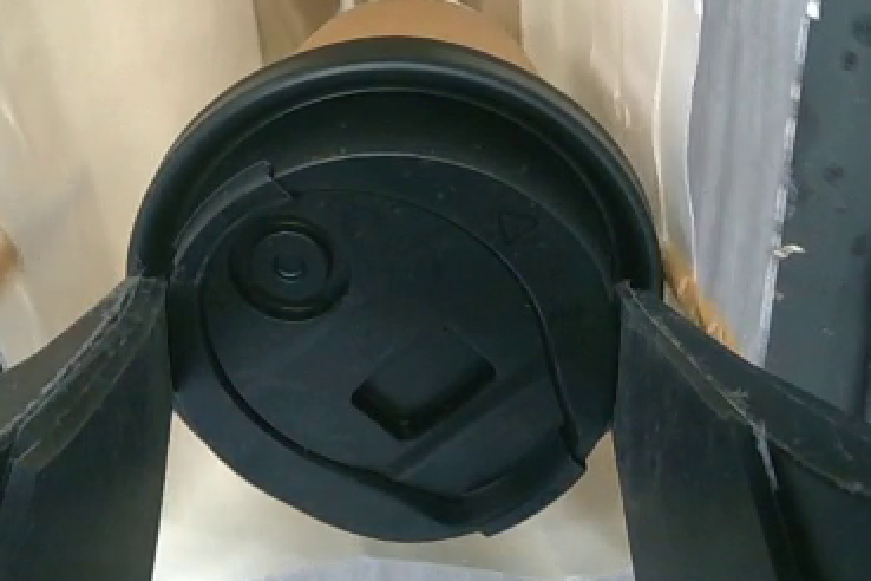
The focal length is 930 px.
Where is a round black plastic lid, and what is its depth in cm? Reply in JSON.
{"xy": [393, 232], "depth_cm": 13.6}
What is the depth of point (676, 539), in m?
0.11
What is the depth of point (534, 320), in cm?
14.2
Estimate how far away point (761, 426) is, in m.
0.09
